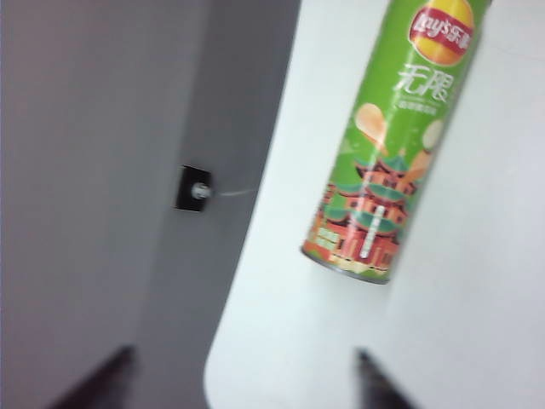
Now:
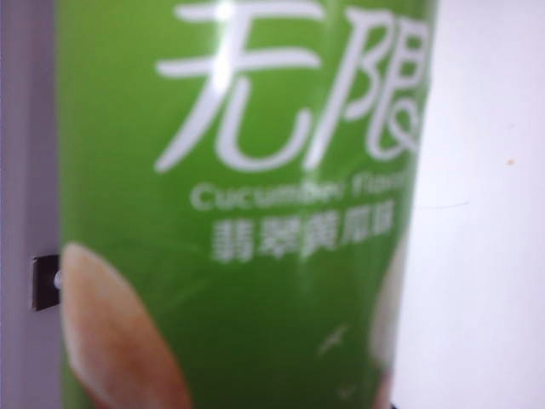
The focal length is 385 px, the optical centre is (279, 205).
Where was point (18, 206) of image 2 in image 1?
[179, 119]
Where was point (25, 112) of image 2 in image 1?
[198, 44]
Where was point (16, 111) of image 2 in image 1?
[192, 41]
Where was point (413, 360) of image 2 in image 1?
[529, 203]
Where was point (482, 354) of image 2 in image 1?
out of view
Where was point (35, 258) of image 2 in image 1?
[183, 167]
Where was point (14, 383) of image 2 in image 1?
[148, 261]
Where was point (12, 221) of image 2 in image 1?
[173, 130]
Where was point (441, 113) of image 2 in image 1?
out of view
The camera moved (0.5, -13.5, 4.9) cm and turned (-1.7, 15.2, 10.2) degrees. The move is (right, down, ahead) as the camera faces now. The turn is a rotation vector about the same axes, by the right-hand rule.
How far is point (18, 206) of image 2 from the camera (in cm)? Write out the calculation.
In image 1: (179, 119)
Lens distortion: small
Without the rotation = (179, 119) rotated by (1.7, -15.2, -10.2) degrees = (41, 127)
Shift in y = 127 − 206 = -79 px
Pixels from centre = 127 − 205 = -78 px
Depth = (focal length × move down − pixels from centre × move ahead) ÷ shift = (385 × (-13.5) − (-78) × 4.9) ÷ (-79) = (-5197.5 − (-382.2)) ÷ (-79) = -4815.3 ÷ (-79) = 61.0 cm
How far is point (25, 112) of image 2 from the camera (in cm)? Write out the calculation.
In image 1: (198, 44)
Lens distortion: small
Without the rotation = (198, 44) rotated by (1.7, -15.2, -10.2) degrees = (47, 41)
Shift in y = 41 − 112 = -71 px
Pixels from centre = 41 − 205 = -164 px
Depth = (focal length × move down − pixels from centre × move ahead) ÷ shift = (385 × (-13.5) − (-164) × 4.9) ÷ (-71) = (-5197.5 − (-803.6)) ÷ (-71) = -4393.9 ÷ (-71) = 61.9 cm
